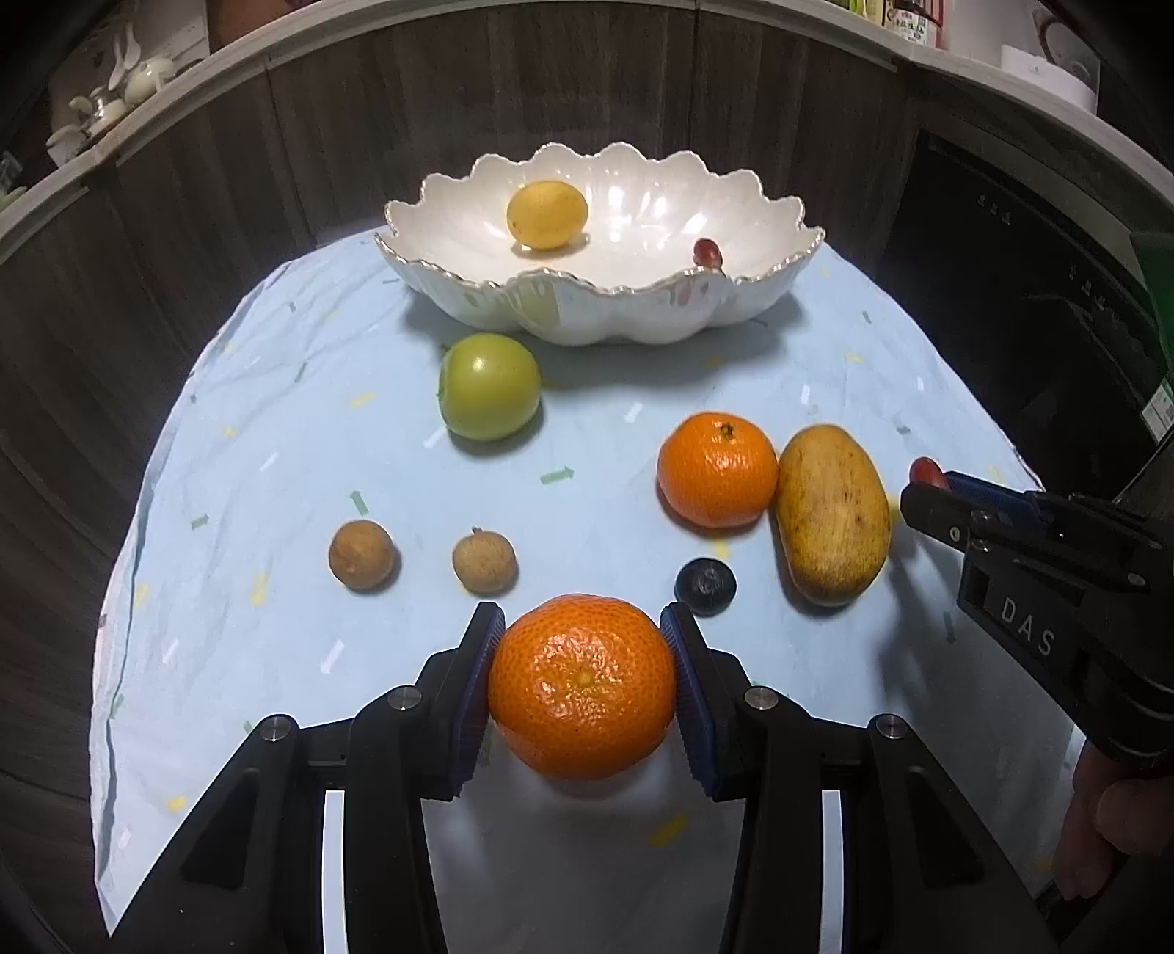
How much is the width of the green fruit seen at (489, 386), in cm? No need to be exact. Write numbers in words. Four centimetres.
which is deeper the orange mandarin seen at (581, 687) or the green fruit seen at (489, 386) The green fruit.
Seen from the camera, which is farther off, the small red fruit seen at (706, 252) or the blueberry seen at (704, 585)? The small red fruit.
Does the white scalloped bowl seen at (587, 309) or the lemon seen at (546, 215) sit farther from the camera? The lemon.
